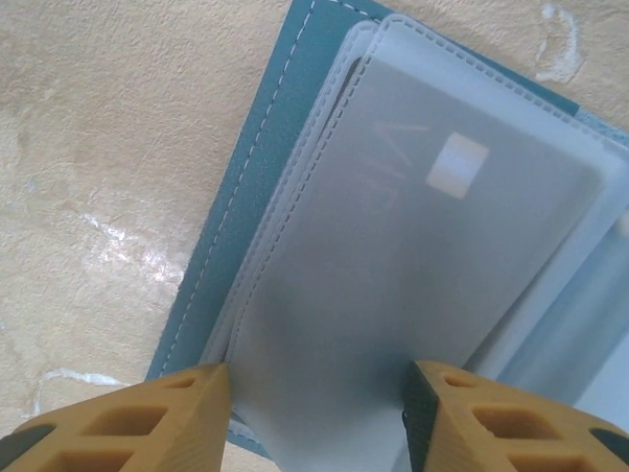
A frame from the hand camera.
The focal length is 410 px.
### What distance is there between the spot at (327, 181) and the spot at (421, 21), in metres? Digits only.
0.038

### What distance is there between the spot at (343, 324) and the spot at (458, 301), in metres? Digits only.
0.024

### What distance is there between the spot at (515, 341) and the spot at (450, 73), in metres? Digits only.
0.058

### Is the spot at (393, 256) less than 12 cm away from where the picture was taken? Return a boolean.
true

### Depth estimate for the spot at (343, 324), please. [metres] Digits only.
0.085

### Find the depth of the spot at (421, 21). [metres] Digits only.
0.082

